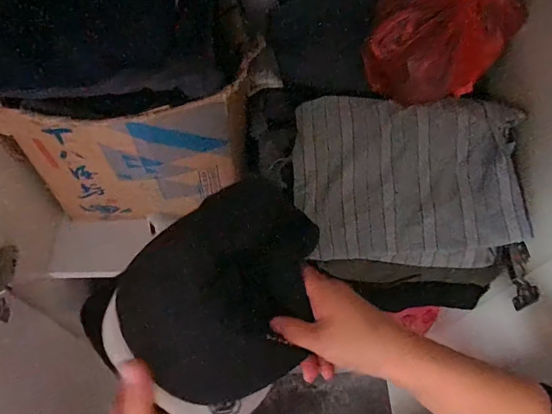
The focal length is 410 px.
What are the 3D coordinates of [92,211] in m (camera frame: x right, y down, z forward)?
(-0.320, 0.007, 0.713)

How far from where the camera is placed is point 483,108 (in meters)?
0.615

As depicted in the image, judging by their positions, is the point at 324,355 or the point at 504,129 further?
the point at 504,129

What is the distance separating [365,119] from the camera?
61.9 cm

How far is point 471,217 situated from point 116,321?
0.502m

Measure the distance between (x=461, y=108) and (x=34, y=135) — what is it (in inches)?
23.54

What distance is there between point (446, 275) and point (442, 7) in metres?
0.390

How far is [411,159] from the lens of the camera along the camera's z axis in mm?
615

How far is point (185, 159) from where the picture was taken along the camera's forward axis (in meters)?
0.601

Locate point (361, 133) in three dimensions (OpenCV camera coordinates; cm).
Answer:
(12.9, -11.0, 61.6)

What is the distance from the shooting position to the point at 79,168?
0.589 metres

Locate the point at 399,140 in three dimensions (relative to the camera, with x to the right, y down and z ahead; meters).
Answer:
(0.186, -0.101, 0.617)

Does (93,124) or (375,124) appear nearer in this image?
(93,124)

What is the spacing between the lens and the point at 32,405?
1.878 feet

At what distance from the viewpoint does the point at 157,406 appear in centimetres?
31.4

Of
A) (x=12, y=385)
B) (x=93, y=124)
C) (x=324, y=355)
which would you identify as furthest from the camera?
(x=12, y=385)

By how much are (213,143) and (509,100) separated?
1.420 ft

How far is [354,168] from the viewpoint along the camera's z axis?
0.615 meters

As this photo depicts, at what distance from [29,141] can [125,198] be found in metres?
0.168

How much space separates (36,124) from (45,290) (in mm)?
338

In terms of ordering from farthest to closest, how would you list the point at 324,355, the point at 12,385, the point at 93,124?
the point at 12,385 > the point at 93,124 > the point at 324,355

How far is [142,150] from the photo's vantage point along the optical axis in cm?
55.4
